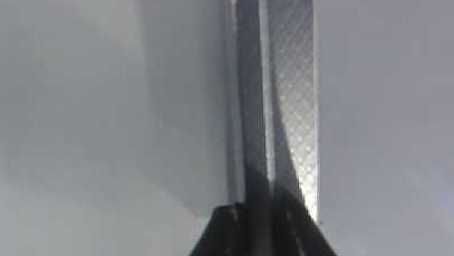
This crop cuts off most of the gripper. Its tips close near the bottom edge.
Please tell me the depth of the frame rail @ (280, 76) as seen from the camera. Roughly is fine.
107mm

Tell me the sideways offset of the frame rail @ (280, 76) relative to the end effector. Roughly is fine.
right by 3mm

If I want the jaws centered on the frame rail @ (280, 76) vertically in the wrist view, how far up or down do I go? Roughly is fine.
up by 39mm

